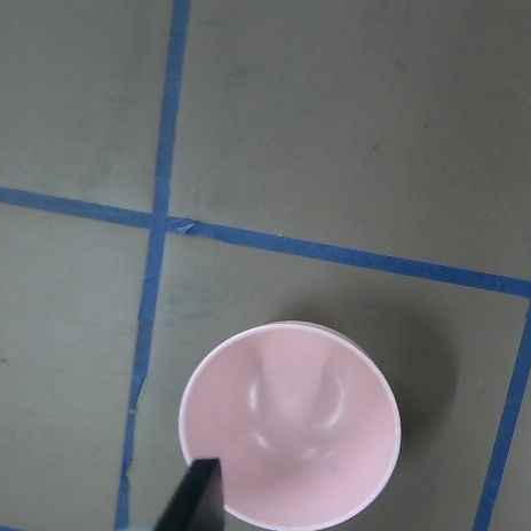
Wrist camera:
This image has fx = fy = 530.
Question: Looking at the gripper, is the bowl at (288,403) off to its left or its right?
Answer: Left.

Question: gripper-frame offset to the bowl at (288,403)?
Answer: Left: 47mm; down: 41mm; forward: 173mm.

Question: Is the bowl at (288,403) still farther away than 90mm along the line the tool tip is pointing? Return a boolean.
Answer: True

